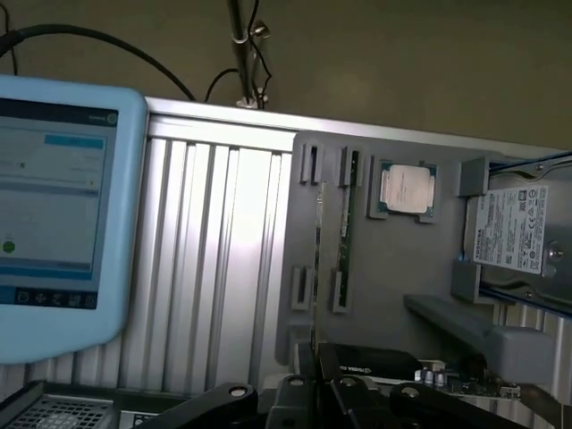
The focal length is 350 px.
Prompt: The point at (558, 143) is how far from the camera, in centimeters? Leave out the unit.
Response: 126.5

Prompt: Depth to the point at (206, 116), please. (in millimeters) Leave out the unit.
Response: 325

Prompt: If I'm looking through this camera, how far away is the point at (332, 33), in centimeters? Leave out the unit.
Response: 121.6

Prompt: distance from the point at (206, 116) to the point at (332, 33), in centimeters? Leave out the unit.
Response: 107.3

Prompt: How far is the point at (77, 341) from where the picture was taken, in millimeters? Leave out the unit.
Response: 273

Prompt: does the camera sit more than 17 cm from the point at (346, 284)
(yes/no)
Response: yes

